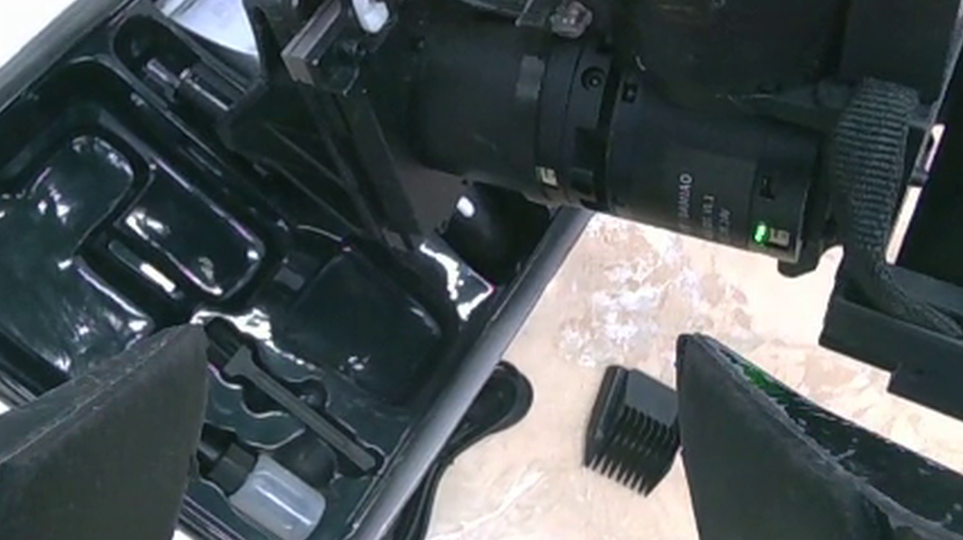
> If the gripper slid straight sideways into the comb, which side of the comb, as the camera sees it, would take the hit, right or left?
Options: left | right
left
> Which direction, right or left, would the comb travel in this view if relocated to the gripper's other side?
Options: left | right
left
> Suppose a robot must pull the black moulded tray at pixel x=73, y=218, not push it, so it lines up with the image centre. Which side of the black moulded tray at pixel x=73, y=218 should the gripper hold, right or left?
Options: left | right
right
